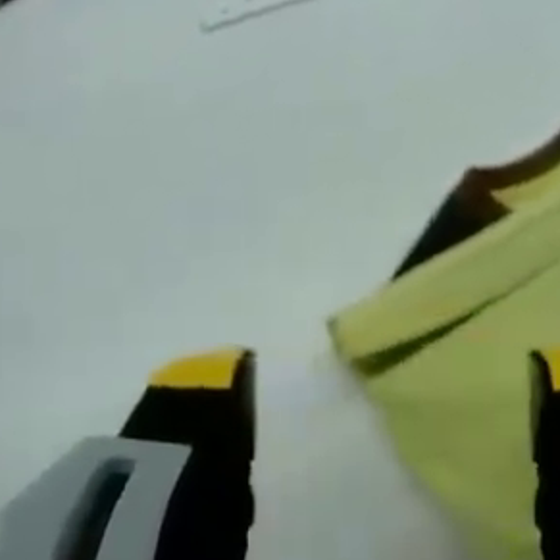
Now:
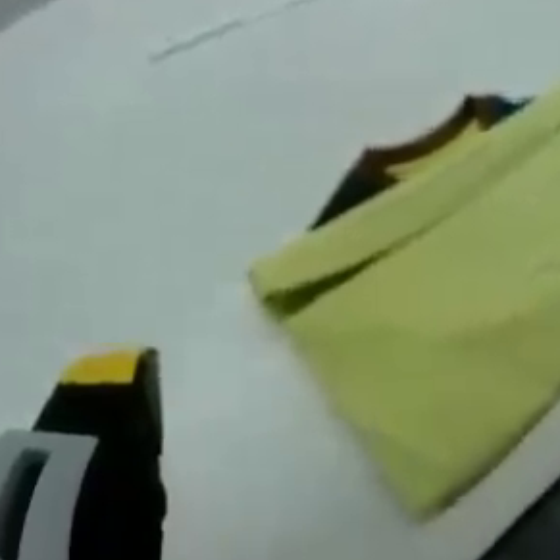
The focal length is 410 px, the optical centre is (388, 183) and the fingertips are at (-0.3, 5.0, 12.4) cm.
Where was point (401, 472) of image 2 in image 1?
[483, 549]
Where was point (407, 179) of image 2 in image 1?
[516, 211]
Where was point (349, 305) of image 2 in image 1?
[449, 367]
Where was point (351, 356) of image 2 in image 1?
[447, 429]
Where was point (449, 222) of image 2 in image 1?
out of view
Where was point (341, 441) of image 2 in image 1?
[424, 517]
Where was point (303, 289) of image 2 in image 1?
[394, 345]
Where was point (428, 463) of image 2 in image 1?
[513, 542]
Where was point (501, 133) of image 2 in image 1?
out of view
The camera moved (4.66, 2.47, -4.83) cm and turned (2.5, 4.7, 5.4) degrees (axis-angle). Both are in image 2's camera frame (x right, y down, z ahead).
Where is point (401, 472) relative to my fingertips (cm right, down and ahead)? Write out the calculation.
In image 1: (483, 549)
Lens distortion: too large to triangulate
Depth by eye ≈ 17.6 cm
Right of the camera ≈ 0.7 cm
Down from the camera ≈ 15.2 cm
Offset = (right, down, depth) - fingertips = (0.7, 15.2, 17.6) - (-0.3, 5.0, 12.4) = (1.0, 10.2, 5.2) cm
Between the fingers? no
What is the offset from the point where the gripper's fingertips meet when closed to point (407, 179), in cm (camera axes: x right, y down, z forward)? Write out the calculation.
In image 1: (516, 211)
Lens distortion: small
Corrected for the turn = (516, 211) rotated by (-2.5, -4.7, -5.4) degrees = (483, 218)
Parallax in x = 483 - 407 = 76 px
Pixels from centre = 483 - 388 = 95 px
Depth = (focal length × move right - pixels from centre × move ahead) / parallax = (410 × 4.66 - 95 × (-4.83)) / 76 = (1910.6 - (-458.85)) / 76 = 2369.45 / 76 = 31.2 cm
Right of the camera = (x - centre x) × depth / focal length = (407 - 388) × 31.2 / 410 = 1.4 cm
Down from the camera = (y - centre y) × depth / focal length = (179 - 183) × 31.2 / 410 = -0.3 cm
Offset = (right, down, depth) - fingertips = (1.4, -0.3, 31.2) - (-0.3, 5.0, 12.4) = (1.7, -5.3, 18.8) cm
Between the fingers? no
